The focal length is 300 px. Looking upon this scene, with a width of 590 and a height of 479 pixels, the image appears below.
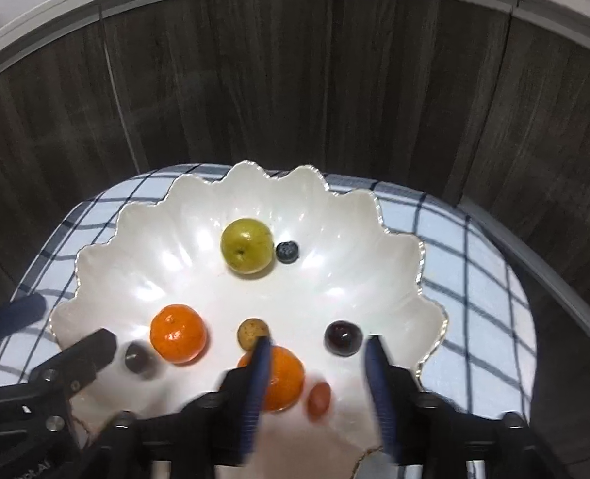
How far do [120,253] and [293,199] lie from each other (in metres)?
0.171

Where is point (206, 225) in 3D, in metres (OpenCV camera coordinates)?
(-0.087, -0.014, 0.287)

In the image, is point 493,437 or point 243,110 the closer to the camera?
point 493,437

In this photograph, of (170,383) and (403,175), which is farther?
(403,175)

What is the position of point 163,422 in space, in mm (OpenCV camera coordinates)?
(-40, 52, 70)

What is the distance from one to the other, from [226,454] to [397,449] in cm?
4.6

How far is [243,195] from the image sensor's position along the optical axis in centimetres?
28.8

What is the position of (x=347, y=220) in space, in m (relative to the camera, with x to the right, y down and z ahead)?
(0.045, -0.016, 0.255)

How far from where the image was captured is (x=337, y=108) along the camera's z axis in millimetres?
637

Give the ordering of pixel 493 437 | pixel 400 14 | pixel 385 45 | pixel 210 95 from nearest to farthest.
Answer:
1. pixel 493 437
2. pixel 400 14
3. pixel 385 45
4. pixel 210 95

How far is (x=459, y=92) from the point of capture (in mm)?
361

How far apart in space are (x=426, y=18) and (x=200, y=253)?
46.6 centimetres

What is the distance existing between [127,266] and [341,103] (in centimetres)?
55.9

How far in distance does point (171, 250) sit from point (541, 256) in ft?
1.605

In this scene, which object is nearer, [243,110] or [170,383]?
[170,383]

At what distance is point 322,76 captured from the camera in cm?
61.0

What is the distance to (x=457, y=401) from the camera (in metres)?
0.178

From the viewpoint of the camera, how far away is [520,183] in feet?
1.088

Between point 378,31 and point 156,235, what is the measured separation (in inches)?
19.46

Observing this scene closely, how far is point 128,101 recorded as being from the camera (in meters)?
0.429

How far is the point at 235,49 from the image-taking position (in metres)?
0.475

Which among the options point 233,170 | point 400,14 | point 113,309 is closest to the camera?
point 113,309

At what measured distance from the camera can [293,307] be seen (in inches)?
9.70
